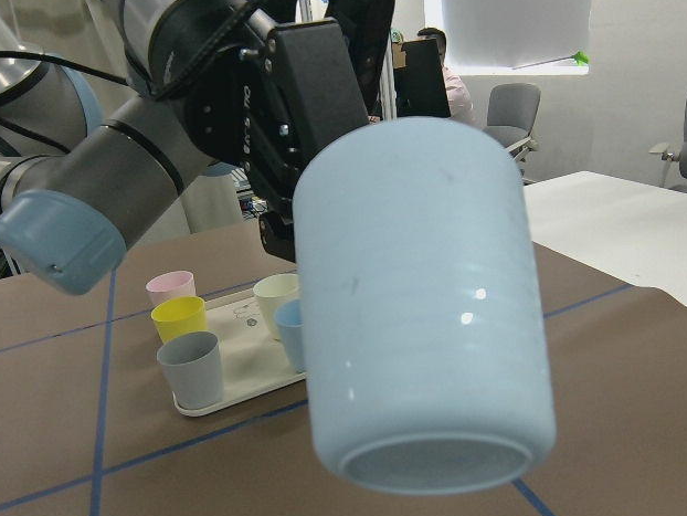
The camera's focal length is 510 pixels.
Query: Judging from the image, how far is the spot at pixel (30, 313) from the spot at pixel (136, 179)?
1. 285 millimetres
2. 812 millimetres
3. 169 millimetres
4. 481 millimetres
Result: 2. 812 millimetres
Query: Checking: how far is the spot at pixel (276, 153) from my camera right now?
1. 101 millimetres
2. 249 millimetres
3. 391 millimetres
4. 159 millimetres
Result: 2. 249 millimetres
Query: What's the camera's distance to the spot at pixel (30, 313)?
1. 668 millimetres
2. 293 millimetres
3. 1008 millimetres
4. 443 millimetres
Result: 3. 1008 millimetres
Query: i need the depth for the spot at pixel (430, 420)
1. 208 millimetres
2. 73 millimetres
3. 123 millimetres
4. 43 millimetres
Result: 3. 123 millimetres
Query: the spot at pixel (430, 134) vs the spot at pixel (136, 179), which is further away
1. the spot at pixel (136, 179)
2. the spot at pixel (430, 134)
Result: 1. the spot at pixel (136, 179)
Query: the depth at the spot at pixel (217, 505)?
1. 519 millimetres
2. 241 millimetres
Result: 1. 519 millimetres
